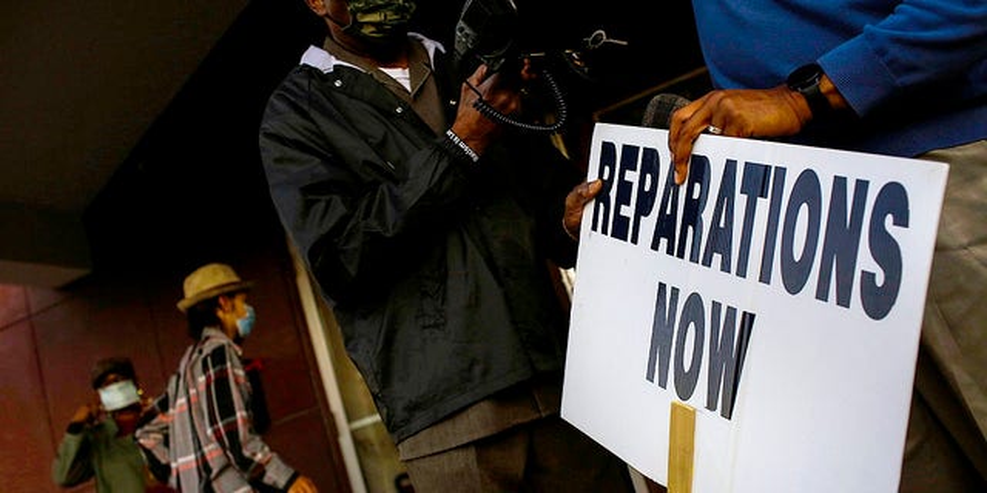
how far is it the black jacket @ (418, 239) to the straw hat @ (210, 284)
7.0 ft
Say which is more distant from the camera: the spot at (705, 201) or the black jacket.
the black jacket
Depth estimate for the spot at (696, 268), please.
5.9 ft
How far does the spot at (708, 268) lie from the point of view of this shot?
5.9 ft
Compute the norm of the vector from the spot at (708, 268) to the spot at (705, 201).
0.3 ft
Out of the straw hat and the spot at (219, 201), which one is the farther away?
the spot at (219, 201)
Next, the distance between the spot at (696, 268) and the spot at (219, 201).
13.1 ft
